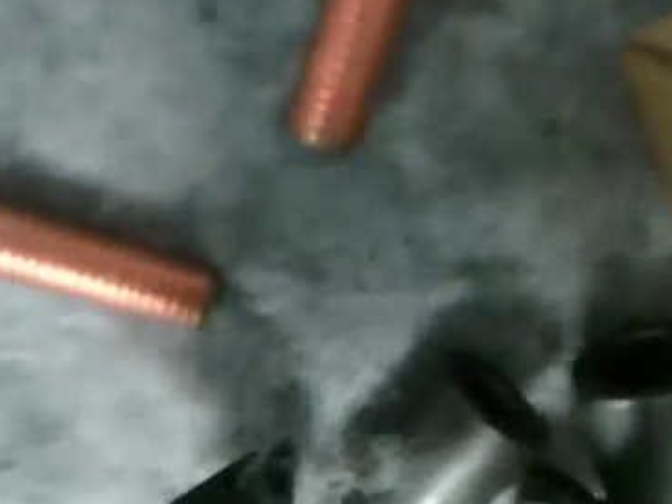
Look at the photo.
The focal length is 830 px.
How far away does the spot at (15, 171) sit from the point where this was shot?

Looks like 3.5 in.

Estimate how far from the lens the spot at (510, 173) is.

About 3.3 in.

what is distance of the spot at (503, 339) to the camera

That's 3.7 in.

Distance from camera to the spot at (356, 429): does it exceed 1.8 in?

Yes

